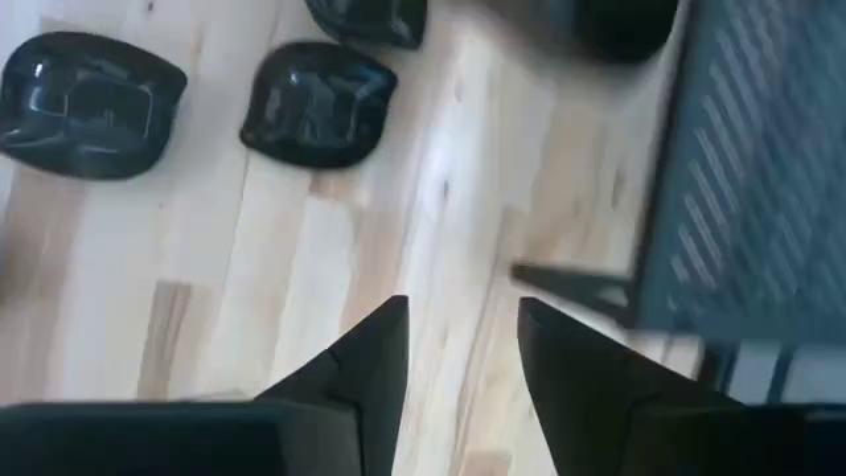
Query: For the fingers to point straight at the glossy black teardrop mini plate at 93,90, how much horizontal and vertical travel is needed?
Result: left 21.2 cm and up 5.0 cm
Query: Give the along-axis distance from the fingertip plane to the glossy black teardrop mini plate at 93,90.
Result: ~17.8 cm
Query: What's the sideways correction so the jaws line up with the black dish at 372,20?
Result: left 4.7 cm
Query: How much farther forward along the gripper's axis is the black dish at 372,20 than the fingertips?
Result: ~23.1 cm
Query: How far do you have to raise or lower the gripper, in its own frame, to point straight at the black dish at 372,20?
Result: up 9.4 cm
